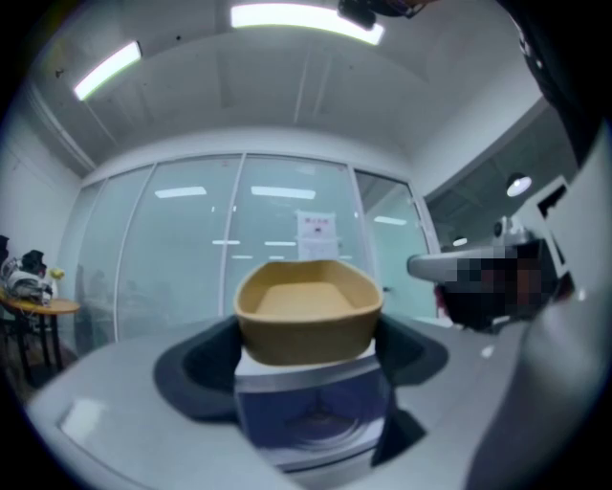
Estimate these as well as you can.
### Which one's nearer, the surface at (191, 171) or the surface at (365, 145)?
the surface at (191, 171)

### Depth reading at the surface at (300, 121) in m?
1.530 m

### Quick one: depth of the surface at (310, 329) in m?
0.065 m

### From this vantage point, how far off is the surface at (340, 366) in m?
0.161 m

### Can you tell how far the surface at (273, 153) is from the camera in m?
1.248 m

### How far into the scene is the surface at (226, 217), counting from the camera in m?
1.002 m

